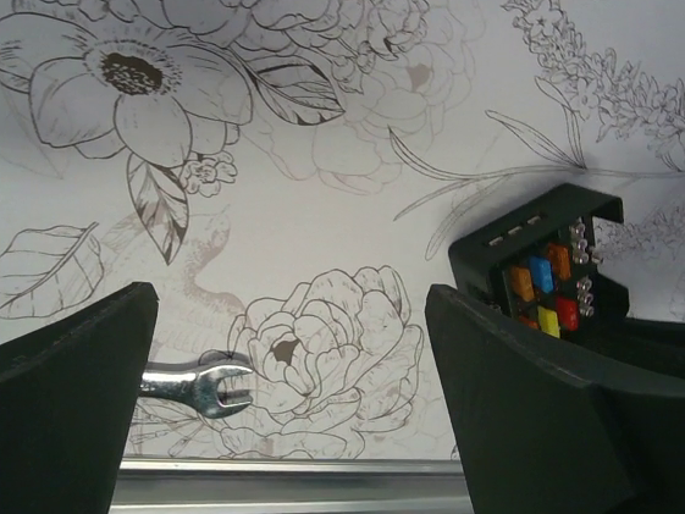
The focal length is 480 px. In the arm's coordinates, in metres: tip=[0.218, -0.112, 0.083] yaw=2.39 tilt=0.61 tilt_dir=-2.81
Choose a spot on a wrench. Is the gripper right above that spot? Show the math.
Wrench: pixel (192, 386)
Going straight down, the gripper lands at: (227, 218)
Gap right in the picture ≈ -0.024 m
Gap up in the picture ≈ -0.084 m
Picture right, in the arm's axes = (cos(yaw), sin(yaw)) = (cos(2.39), sin(2.39)) = (-0.731, 0.683)
Picture up, in the arm's axes = (-sin(yaw), cos(yaw)) = (-0.683, -0.731)
Move = gap right * picture right + gap up * picture up = -0.024 * (-0.731, 0.683) + (-0.084) * (-0.683, -0.731) = (0.075, 0.045) m
New position = tip + move = (0.218, -0.112) + (0.075, 0.045) = (0.293, -0.067) m
Distance to move = sqrt(0.075^2 + 0.045^2) = 0.087 m
Lined up (within 0.02 m)? 0.087 >= 0.02, so no
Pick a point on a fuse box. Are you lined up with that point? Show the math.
Fuse box: pixel (531, 263)
Going straight down, the gripper lands at: (227, 218)
Gap right in the picture ≈ 0.153 m
Gap up in the picture ≈ -0.031 m
Picture right, in the arm's axes = (cos(yaw), sin(yaw)) = (cos(2.39), sin(2.39)) = (-0.731, 0.683)
Picture up, in the arm's axes = (-sin(yaw), cos(yaw)) = (-0.683, -0.731)
Move = gap right * picture right + gap up * picture up = 0.153 * (-0.731, 0.683) + (-0.031) * (-0.683, -0.731) = (-0.091, 0.127) m
New position = tip + move = (0.218, -0.112) + (-0.091, 0.127) = (0.127, 0.015) m
Distance to move = sqrt((-0.091)^2 + 0.127^2) = 0.156 m
Lined up (within 0.02 m)? 0.156 >= 0.02, so no
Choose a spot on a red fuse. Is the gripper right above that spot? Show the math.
Red fuse: pixel (567, 307)
Going straight down, the gripper lands at: (227, 218)
Gap right in the picture ≈ 0.178 m
Gap up in the picture ≈ -0.059 m
Picture right, in the arm's axes = (cos(yaw), sin(yaw)) = (cos(2.39), sin(2.39)) = (-0.731, 0.683)
Picture up, in the arm's axes = (-sin(yaw), cos(yaw)) = (-0.683, -0.731)
Move = gap right * picture right + gap up * picture up = 0.178 * (-0.731, 0.683) + (-0.059) * (-0.683, -0.731) = (-0.090, 0.165) m
New position = tip + move = (0.218, -0.112) + (-0.090, 0.165) = (0.128, 0.053) m
Distance to move = sqrt((-0.090)^2 + 0.165^2) = 0.188 m
Lined up (within 0.02 m)? 0.188 >= 0.02, so no
